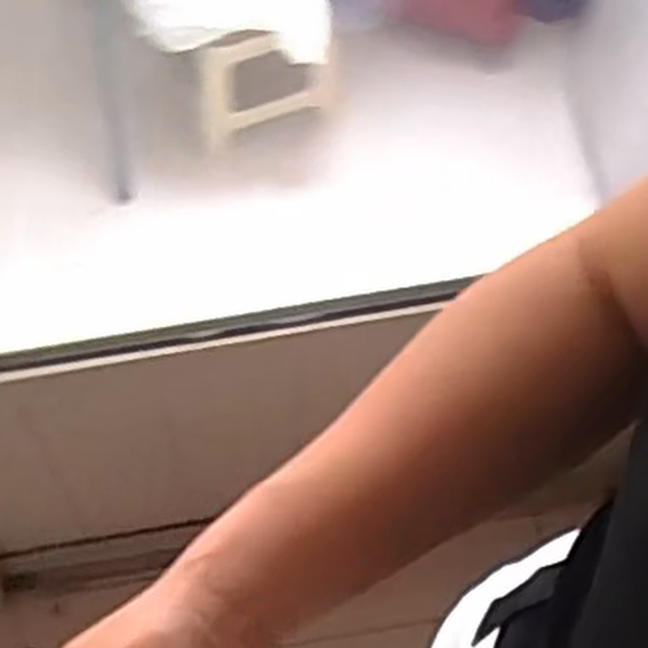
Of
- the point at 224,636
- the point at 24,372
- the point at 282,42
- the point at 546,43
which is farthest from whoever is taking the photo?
the point at 546,43

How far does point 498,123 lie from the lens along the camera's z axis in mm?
2039

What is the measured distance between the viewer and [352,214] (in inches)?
79.77

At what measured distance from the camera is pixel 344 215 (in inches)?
79.65

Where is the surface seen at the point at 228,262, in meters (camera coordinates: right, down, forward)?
(-0.189, -0.121, 1.978)

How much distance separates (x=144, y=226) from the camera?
187.2 centimetres

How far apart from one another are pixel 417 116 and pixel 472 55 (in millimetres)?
150

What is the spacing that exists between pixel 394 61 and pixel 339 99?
0.124 m

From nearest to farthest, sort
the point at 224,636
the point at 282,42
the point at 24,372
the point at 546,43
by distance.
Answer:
the point at 224,636 < the point at 24,372 < the point at 282,42 < the point at 546,43

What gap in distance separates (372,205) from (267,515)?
66.37 inches

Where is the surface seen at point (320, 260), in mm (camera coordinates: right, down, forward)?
(-10, -129, 2047)

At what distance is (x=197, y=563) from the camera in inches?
14.75

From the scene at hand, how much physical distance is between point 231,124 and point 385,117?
0.315 m

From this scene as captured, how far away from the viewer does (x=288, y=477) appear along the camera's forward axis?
39.4 cm

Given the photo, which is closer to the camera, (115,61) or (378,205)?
(115,61)

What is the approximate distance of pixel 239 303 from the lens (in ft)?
6.591

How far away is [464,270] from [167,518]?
1.012m

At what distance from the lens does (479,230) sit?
7.048 ft

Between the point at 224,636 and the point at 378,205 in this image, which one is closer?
the point at 224,636

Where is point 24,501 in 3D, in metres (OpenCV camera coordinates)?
(-0.379, 0.224, 1.231)

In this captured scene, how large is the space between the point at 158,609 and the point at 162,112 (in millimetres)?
1524

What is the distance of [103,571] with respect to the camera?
142.5cm

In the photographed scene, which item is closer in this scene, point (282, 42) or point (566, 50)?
point (282, 42)
